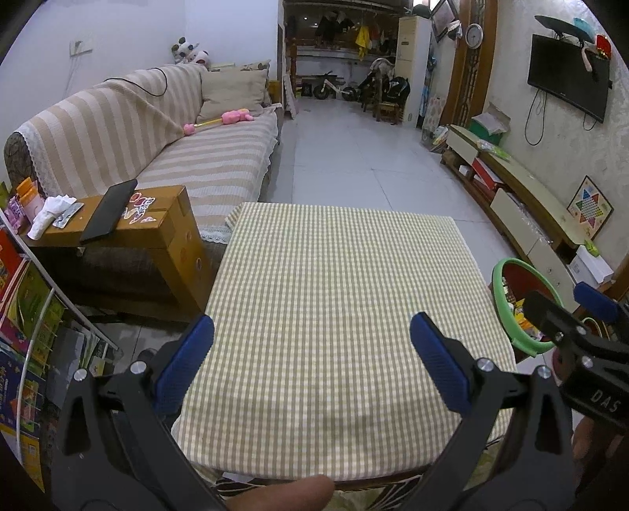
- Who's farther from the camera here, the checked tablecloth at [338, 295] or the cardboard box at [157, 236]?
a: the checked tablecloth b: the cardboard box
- a
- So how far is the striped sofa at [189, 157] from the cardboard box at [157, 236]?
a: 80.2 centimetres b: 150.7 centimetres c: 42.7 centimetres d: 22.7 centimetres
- a
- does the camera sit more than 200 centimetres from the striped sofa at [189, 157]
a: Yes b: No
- b
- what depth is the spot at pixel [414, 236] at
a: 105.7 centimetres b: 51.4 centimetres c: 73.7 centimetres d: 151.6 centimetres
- b
